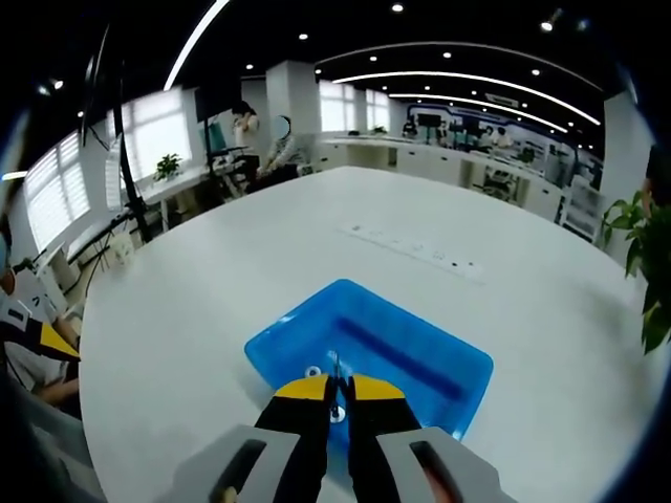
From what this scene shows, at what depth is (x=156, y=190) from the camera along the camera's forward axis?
1.57 meters

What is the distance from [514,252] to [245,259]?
0.53m

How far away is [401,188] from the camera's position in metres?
0.68

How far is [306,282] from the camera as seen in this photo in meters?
0.31

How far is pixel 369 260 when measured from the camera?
1.136 feet

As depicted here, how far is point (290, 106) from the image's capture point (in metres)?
3.03

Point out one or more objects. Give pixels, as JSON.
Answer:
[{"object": "tweezers", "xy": [337, 367]}]

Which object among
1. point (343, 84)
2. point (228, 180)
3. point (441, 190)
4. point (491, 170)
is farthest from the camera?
point (343, 84)

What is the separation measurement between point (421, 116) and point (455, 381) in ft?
17.01

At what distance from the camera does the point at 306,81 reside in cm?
297.6

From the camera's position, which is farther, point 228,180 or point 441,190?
point 228,180

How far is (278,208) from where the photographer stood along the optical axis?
1.845 ft

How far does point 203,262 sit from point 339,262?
25.5 centimetres

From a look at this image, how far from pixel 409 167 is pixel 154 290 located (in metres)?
2.60

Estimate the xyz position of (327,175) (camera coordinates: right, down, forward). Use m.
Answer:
(-0.043, -0.369, 0.843)

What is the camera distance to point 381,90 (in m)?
4.55

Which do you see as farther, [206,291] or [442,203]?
[442,203]

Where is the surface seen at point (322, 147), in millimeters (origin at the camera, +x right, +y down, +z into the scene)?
(-238, -1800, 2991)
